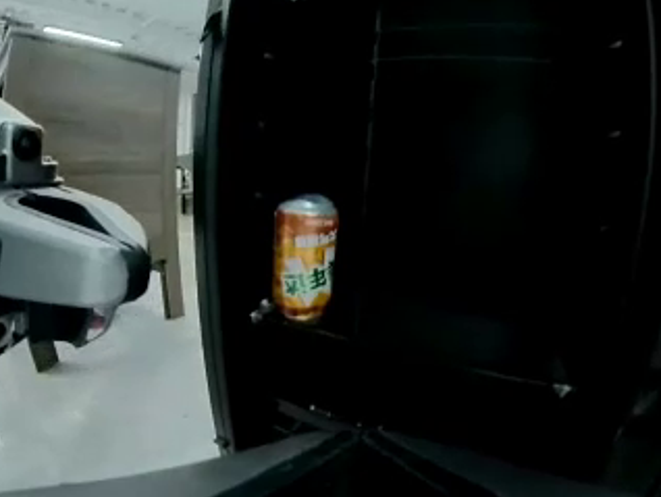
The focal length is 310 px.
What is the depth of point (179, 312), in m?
0.900
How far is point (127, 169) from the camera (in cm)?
68.4
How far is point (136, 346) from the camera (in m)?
0.678
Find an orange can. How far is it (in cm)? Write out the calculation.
Position in the image: (304, 260)
Edge pixels: (299, 323), (308, 194)
Span in pixels = sqrt((308 - 299)^2 + (323 - 194)^2) = 129 px
Real span ≈ 12.4 cm
Depth = focal length * real span / span in pixels = 310 * 12.4 / 129 = 29.8 cm
